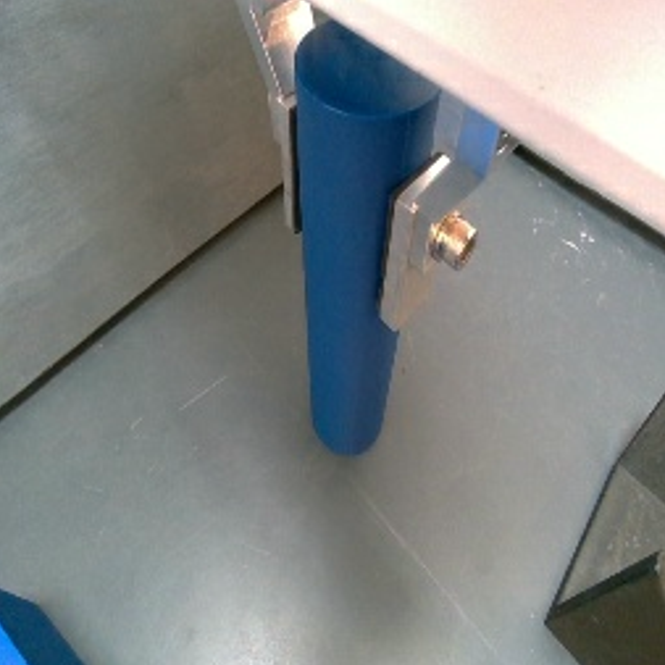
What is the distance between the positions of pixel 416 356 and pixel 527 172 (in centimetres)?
17.1

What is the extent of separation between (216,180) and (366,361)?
16.4 centimetres

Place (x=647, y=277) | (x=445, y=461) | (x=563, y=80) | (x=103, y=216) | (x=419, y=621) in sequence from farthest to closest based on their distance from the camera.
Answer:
(x=647, y=277), (x=103, y=216), (x=445, y=461), (x=419, y=621), (x=563, y=80)

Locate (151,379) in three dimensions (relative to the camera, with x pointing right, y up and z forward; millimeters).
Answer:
(-104, -20, 234)

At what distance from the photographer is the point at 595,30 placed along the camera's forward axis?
0.064 meters

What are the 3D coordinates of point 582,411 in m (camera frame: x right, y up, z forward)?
(0.141, -0.033, 0.232)

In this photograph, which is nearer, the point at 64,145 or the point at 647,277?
the point at 64,145

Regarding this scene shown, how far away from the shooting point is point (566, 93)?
0.062m

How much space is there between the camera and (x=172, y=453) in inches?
8.45

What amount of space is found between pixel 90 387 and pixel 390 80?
0.678 feet

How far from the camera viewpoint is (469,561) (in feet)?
0.637

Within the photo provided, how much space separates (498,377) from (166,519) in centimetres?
18.9

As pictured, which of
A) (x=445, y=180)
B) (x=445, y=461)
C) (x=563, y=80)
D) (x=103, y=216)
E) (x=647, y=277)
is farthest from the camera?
(x=647, y=277)

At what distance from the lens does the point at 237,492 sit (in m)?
0.206

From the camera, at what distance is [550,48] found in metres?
0.064

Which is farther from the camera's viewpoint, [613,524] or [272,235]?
[272,235]

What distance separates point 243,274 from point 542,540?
0.205 metres

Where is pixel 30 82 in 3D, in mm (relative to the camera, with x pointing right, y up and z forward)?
(-162, 101, 217)

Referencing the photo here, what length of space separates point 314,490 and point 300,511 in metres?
0.010

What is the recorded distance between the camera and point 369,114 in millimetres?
109

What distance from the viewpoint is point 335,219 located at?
131mm

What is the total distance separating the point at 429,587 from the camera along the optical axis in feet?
0.619

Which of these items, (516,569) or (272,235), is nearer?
(516,569)
